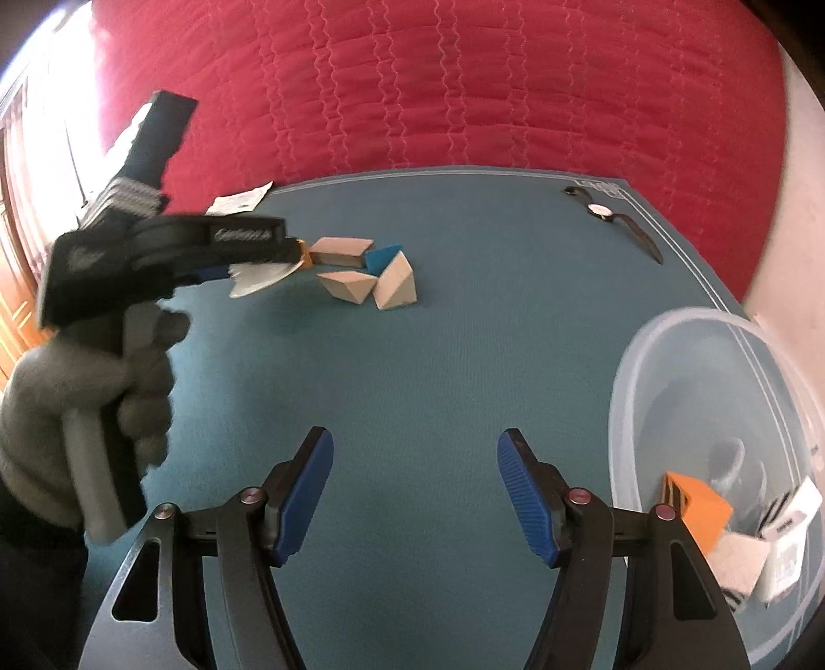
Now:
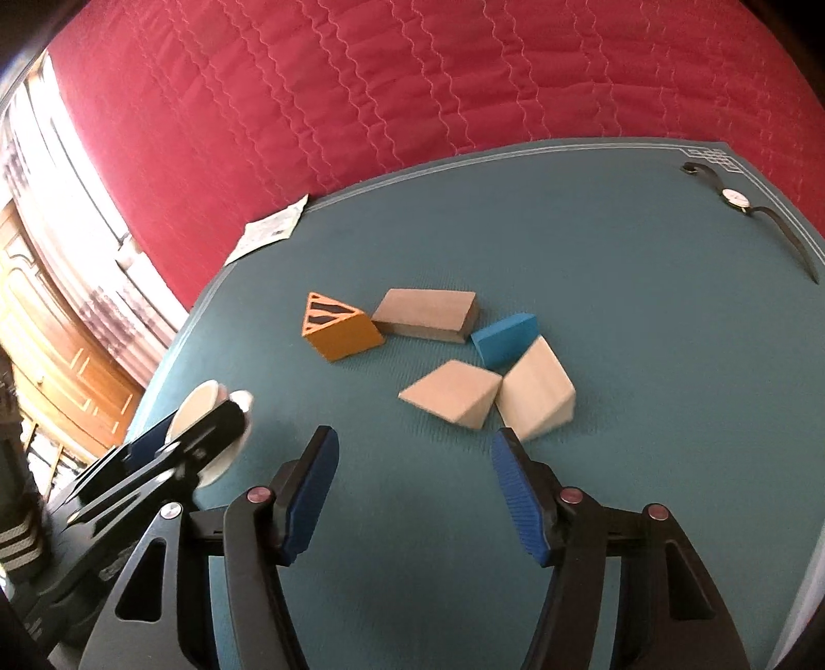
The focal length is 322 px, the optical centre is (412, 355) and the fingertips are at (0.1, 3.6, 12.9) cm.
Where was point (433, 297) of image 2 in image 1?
[347, 241]
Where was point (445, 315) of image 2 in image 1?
[352, 248]
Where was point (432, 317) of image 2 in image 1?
[344, 250]
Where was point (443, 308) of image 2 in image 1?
[351, 245]
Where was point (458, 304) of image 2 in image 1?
[361, 243]
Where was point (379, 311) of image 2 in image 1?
[313, 247]
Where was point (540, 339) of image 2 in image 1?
[400, 253]
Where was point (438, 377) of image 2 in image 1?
[341, 272]
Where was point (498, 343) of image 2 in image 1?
[377, 258]
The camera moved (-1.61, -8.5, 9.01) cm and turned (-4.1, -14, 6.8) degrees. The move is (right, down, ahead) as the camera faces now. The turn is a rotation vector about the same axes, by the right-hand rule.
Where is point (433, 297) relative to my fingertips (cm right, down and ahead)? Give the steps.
Match in image 1: (347, 241)
Lens distortion: too large to triangulate
Depth by eye ≈ 18.1 cm
Right of the camera = (x - centre x) * depth / focal length = (433 - 412) * 18.1 / 322 = 1.2 cm
Down from the camera = (y - centre y) * depth / focal length = (297 - 355) * 18.1 / 322 = -3.3 cm
Offset = (right, down, depth) - fingertips = (1.2, -3.3, 18.1) - (0.1, 3.6, 12.9) = (1.1, -6.9, 5.2) cm
Between the fingers? no
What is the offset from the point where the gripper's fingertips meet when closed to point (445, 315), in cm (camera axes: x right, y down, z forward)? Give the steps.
Match in image 1: (352, 248)
Lens distortion: too large to triangulate
Depth by eye ≈ 17.1 cm
Right of the camera = (x - centre x) * depth / focal length = (445 - 412) * 17.1 / 322 = 1.8 cm
Down from the camera = (y - centre y) * depth / focal length = (315 - 355) * 17.1 / 322 = -2.1 cm
Offset = (right, down, depth) - fingertips = (1.8, -2.1, 17.1) - (0.1, 3.6, 12.9) = (1.7, -5.7, 4.2) cm
Between the fingers? no
